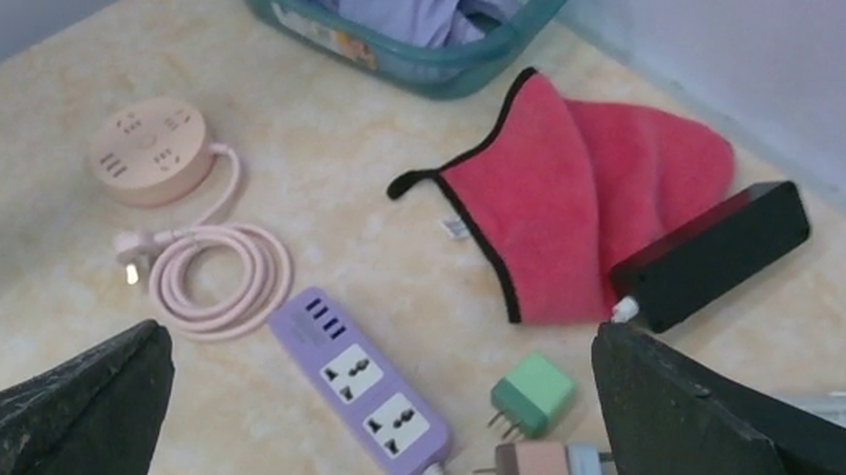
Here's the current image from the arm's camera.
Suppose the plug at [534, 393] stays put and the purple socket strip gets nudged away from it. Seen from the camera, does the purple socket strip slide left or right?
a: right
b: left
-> b
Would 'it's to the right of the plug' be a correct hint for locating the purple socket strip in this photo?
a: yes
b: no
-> b
